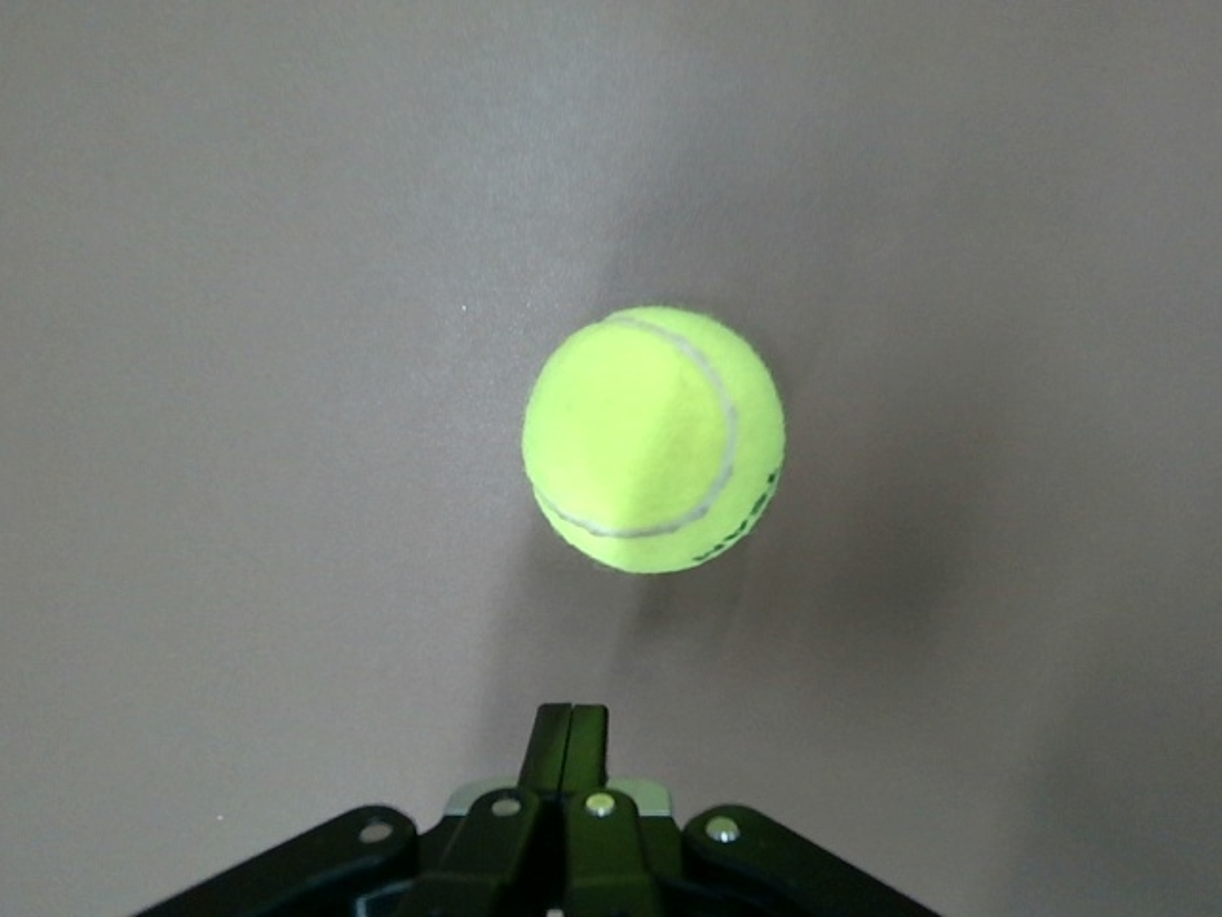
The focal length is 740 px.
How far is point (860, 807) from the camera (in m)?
0.228
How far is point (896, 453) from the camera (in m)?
0.215
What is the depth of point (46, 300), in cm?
21.8
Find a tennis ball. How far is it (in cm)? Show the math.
Location: (653, 440)
Endpoints: (535, 499), (772, 380)
Size in the image = √((772 − 535)² + (499 − 380)²) = 265 px
Actual size ≈ 6.5 cm
Depth = focal length × actual size / size in the image = 740 × 6.5 / 265 = 18.2 cm
